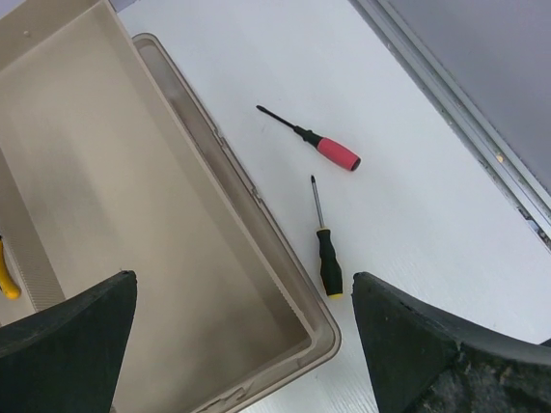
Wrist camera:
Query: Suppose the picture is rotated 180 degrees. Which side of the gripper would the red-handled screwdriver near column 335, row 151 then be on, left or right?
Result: left
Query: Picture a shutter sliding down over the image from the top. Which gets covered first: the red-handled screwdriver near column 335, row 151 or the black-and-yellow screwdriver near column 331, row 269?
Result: the red-handled screwdriver
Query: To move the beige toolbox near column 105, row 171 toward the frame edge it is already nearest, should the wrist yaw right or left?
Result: right
